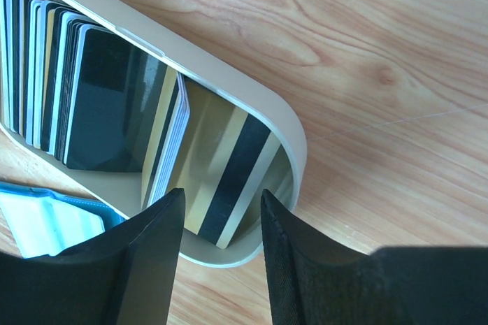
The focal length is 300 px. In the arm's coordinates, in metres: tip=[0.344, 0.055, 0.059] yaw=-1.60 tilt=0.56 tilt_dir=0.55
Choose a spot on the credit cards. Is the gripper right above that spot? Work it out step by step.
Credit cards: pixel (78, 94)
Spot straight below the gripper: (224, 190)
Error right in the picture ≈ -0.075 m
Error up in the picture ≈ 0.046 m
Picture right, in the arm's axes = (cos(yaw), sin(yaw)) = (cos(-1.60), sin(-1.60)) = (-0.029, -1.000)
Picture up, in the arm's axes = (-sin(yaw), cos(yaw)) = (1.000, -0.029)
Move = error right * picture right + error up * picture up = -0.075 * (-0.029, -1.000) + 0.046 * (1.000, -0.029) = (0.048, 0.074) m
Target = tip + move = (0.344, 0.055) + (0.048, 0.074) = (0.392, 0.129) m
Length of the move = sqrt(0.048^2 + 0.074^2) = 0.088 m
Lined up (within 0.02 m)? 0.088 >= 0.02, so no
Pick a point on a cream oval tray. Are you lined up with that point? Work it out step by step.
Cream oval tray: pixel (232, 80)
Spot straight below the gripper: (224, 190)
Error right in the picture ≈ 0.002 m
Error up in the picture ≈ 0.054 m
Picture right, in the arm's axes = (cos(yaw), sin(yaw)) = (cos(-1.60), sin(-1.60)) = (-0.029, -1.000)
Picture up, in the arm's axes = (-sin(yaw), cos(yaw)) = (1.000, -0.029)
Move = error right * picture right + error up * picture up = 0.002 * (-0.029, -1.000) + 0.054 * (1.000, -0.029) = (0.054, -0.004) m
Target = tip + move = (0.344, 0.055) + (0.054, -0.004) = (0.398, 0.051) m
Length of the move = sqrt(0.054^2 + (-0.004)^2) = 0.054 m
Lined up (within 0.02 m)? 0.054 >= 0.02, so no
